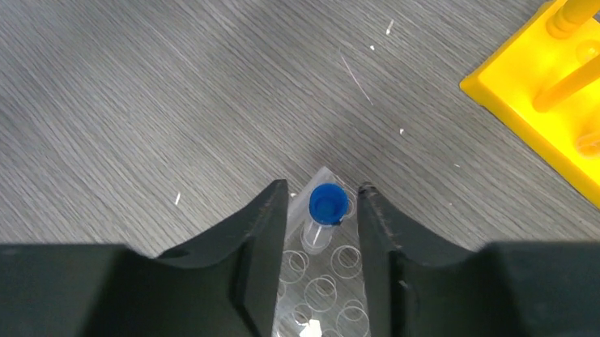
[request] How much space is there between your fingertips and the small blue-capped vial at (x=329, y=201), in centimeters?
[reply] My estimate: 3 cm.
